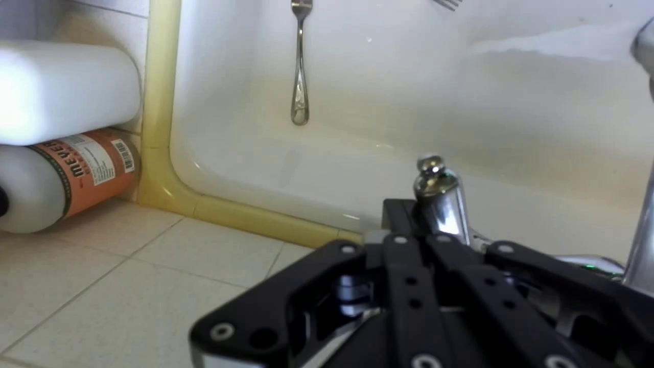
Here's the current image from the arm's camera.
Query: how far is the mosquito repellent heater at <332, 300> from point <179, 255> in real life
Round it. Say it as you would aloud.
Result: No mosquito repellent heater in this image.
Query: Estimate how far from the lens point <529, 82> is. Round it. Say it as you would aloud.
Result: Forty-seven centimetres.
Query: Which of the white bottle at <66, 92> or point <585, 48> is the shorter distance from the camera?
Result: The white bottle at <66, 92>.
Query: Along the viewing direction, how far away is point <302, 234>? Round it. Say it as you would aloud.
Result: Thirty-nine centimetres.
